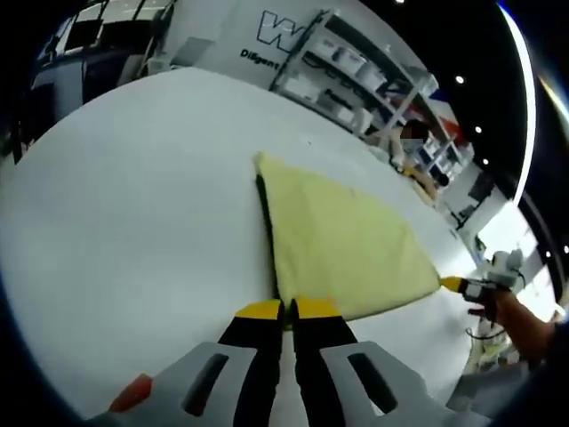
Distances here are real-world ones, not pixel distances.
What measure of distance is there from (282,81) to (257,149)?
1798 millimetres

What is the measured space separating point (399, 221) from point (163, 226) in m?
0.415

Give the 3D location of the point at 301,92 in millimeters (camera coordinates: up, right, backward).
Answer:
(1338, 143, -1800)

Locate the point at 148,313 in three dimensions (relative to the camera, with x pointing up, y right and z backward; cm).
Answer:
(-6.0, -8.4, -7.7)

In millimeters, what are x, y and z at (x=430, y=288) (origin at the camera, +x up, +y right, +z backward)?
(-133, 251, -245)

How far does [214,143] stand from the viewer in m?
0.233

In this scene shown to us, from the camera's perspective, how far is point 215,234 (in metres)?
0.143

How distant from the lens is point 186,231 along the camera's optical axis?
0.427 feet

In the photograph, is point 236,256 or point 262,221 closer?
point 236,256

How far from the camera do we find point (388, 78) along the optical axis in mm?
2098

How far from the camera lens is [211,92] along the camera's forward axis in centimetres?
39.7

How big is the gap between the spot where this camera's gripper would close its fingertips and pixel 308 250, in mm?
48

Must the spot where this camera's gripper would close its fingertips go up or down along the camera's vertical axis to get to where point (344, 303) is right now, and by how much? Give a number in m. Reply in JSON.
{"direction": "down", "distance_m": 0.024}

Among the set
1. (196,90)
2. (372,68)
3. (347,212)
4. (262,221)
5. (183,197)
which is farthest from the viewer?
(372,68)

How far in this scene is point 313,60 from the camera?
186.0 centimetres

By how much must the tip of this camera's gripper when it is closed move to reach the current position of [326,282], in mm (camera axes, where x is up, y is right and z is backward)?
(-6, 34, -22)

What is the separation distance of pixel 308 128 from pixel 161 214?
52.2cm

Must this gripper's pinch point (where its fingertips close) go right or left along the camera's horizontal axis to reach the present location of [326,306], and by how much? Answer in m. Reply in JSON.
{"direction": "right", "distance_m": 0.024}

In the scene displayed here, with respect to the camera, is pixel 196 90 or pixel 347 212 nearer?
pixel 347 212

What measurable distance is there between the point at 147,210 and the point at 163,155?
0.269 feet

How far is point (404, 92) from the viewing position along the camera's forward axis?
2.154 meters

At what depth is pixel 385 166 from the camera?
0.854 m

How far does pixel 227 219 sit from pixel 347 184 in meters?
0.273

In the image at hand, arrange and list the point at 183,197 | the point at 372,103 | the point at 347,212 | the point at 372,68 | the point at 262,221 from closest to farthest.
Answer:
the point at 183,197 → the point at 262,221 → the point at 347,212 → the point at 372,68 → the point at 372,103

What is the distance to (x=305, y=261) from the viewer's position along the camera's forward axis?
0.498 ft

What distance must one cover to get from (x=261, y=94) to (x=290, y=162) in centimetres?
52.0
